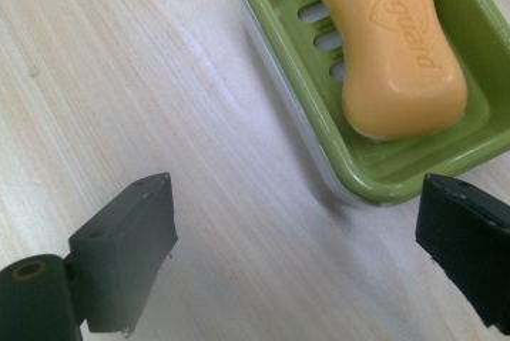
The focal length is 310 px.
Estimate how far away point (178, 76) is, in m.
0.159
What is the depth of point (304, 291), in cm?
14.2
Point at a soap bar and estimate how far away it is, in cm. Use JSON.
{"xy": [405, 86], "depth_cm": 11.6}
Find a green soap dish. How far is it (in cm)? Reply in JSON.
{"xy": [373, 177], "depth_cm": 12.5}
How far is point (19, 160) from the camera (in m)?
0.153
